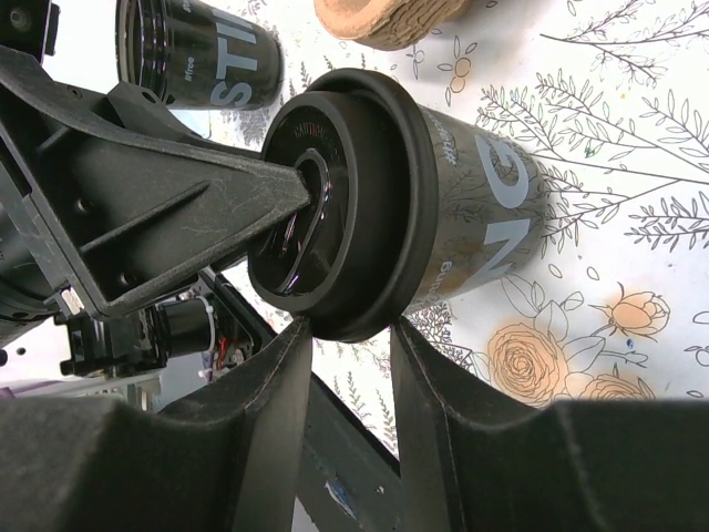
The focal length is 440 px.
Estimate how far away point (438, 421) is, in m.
0.065
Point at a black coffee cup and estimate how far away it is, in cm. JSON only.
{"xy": [188, 50], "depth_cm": 29.1}
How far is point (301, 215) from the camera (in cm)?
14.8
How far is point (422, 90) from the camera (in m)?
0.235
